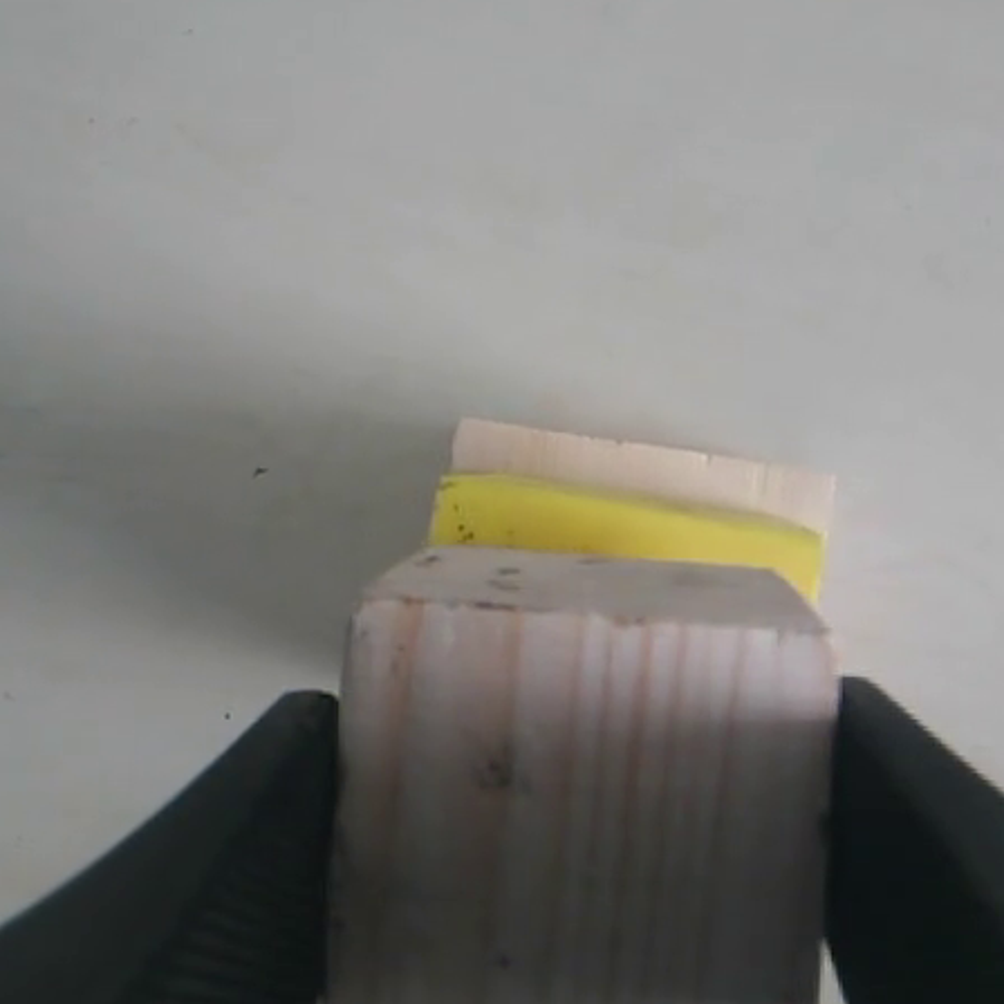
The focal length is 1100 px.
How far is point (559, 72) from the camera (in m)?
0.313
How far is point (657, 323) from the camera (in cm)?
30.8
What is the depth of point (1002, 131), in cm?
29.7
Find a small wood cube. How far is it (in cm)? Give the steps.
Pixel: (588, 738)
Edge pixels: (341, 789), (824, 815)
Span in the image = √((824 - 341)² + (815 - 789)²) = 484 px
Physical span ≈ 4.8 cm
Distance from the camera = focal length × physical span / span in the image = 1100 × 4.8 / 484 = 10.9 cm
